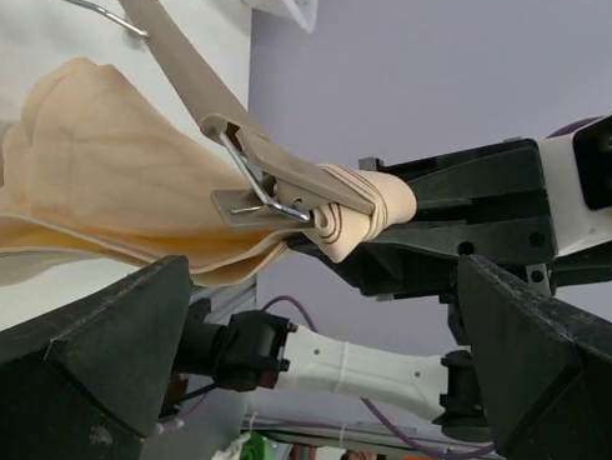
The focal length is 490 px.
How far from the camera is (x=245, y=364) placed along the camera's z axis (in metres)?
0.544

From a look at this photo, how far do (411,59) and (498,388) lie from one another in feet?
2.484

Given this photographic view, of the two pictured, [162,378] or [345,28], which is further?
[345,28]

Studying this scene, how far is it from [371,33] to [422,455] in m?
0.706

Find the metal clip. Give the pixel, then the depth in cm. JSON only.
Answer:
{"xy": [266, 189], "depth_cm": 17.6}

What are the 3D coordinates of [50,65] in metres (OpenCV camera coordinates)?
(-0.200, -0.129, 0.392)

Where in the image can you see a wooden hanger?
(189, 66)

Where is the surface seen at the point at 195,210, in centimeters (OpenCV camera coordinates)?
(-4.7, -0.8, 21.2)

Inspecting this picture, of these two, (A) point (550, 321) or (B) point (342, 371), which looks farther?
(B) point (342, 371)

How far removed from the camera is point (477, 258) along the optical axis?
13.6 cm

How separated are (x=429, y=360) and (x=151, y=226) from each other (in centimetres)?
43.4

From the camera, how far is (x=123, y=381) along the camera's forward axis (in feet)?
0.360

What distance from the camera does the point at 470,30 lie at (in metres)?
0.755

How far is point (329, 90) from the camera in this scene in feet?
2.718

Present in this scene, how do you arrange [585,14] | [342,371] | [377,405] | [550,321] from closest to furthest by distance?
[550,321], [342,371], [585,14], [377,405]

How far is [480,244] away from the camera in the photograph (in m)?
0.214

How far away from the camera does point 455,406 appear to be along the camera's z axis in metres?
0.536

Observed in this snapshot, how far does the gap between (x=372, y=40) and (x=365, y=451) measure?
0.707m

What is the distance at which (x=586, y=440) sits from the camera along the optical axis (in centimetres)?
7.2
